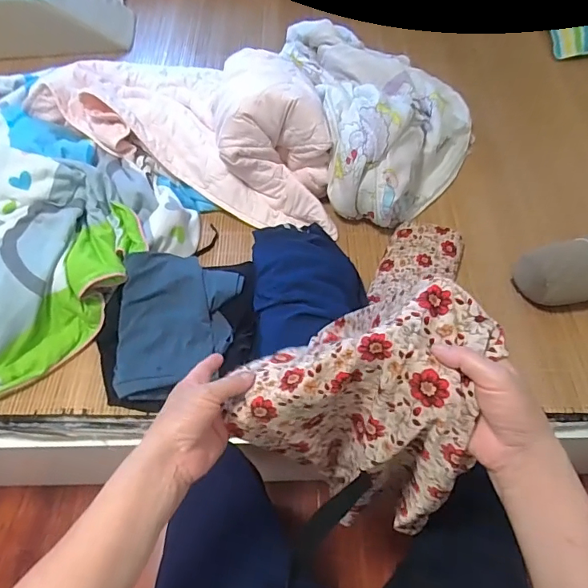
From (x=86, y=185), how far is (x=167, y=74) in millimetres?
431

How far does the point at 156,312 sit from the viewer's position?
0.768 meters

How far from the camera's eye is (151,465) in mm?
376

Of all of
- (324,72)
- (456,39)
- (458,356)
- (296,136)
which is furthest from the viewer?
(456,39)

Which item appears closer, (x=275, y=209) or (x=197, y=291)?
(x=197, y=291)

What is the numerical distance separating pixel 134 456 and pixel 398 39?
1317 millimetres

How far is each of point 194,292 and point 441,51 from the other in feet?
3.253

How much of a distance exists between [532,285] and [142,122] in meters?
0.792

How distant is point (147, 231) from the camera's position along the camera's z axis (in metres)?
0.811

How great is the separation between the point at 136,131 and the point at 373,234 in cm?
50.9

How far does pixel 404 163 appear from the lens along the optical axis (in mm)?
848

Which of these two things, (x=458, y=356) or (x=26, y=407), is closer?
(x=458, y=356)

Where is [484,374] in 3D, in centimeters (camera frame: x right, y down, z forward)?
(14.7, 6.2, 35.3)

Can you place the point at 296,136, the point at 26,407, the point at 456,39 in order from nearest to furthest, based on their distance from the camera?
the point at 26,407 < the point at 296,136 < the point at 456,39

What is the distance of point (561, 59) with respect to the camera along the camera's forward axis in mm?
1219

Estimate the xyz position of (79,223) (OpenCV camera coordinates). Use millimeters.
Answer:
(-377, -123, 800)

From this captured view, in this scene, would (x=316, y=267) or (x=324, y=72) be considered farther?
(x=324, y=72)

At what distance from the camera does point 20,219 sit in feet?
2.576

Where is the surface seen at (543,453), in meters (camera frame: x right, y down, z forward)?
(0.188, 0.120, 0.342)

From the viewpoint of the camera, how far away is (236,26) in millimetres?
1328

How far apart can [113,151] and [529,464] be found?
2.808 ft

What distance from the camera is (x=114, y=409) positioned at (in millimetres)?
726

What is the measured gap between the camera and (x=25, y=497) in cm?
106.6
